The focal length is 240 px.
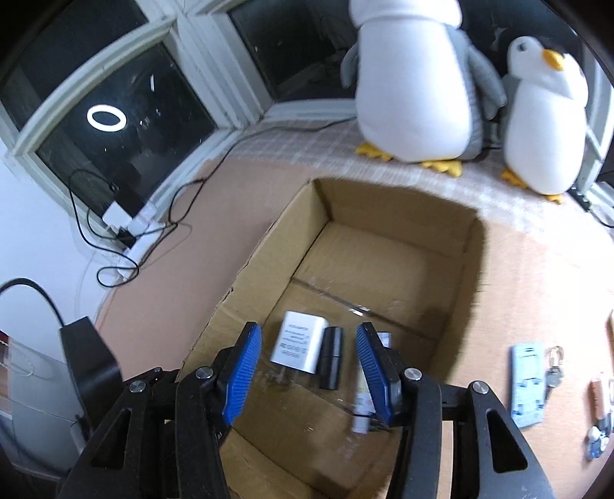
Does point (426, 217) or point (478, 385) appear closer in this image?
point (478, 385)

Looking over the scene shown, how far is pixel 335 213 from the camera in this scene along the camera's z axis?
0.253 meters

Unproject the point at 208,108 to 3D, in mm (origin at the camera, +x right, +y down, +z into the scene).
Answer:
(-247, -392, 453)

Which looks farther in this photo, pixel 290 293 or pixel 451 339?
pixel 290 293

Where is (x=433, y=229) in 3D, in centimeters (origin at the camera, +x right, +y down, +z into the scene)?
(11.2, -3.3, 18.9)

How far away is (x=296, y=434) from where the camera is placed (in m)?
0.164

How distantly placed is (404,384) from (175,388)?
0.083 metres

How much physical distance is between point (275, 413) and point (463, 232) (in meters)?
0.226

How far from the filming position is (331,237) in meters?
0.251

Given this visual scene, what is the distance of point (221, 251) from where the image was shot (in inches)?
12.10

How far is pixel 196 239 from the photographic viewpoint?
13.49 inches

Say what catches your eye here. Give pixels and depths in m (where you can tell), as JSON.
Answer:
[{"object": "light-blue packet", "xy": [528, 384]}, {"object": "box", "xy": [384, 207], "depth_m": 0.207}, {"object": "power strip", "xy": [146, 241], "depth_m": 0.370}, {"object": "patterned tube", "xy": [361, 411], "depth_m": 0.150}, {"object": "adapter", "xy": [297, 344], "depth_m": 0.185}, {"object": "black cylinder", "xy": [332, 357], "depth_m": 0.180}]

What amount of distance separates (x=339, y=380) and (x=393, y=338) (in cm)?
5.7

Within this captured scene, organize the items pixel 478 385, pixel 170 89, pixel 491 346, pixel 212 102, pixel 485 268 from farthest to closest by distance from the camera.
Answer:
pixel 212 102 > pixel 170 89 > pixel 491 346 > pixel 485 268 > pixel 478 385

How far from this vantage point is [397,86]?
0.193 metres

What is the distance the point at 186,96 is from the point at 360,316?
59.9 centimetres

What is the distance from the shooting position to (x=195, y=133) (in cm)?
47.3

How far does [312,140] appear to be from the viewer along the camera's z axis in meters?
0.381
